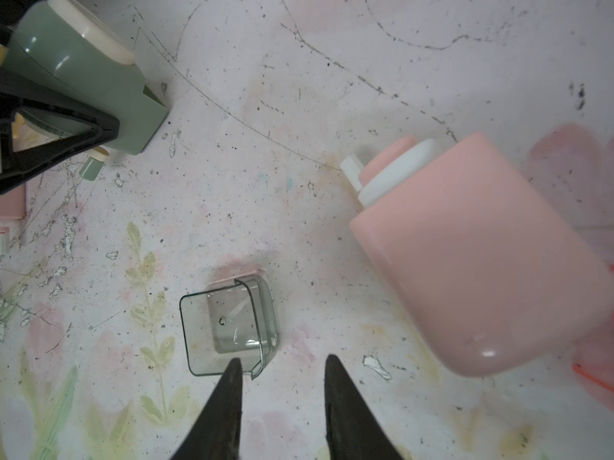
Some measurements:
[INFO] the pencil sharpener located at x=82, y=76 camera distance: 144 millimeters.
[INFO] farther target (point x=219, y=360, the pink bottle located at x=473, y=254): Point x=219, y=360.
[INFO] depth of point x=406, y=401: 163 millimeters.
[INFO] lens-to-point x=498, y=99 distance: 157 millimeters.
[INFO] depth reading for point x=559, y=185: 150 millimeters.
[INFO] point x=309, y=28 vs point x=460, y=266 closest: Point x=460, y=266.
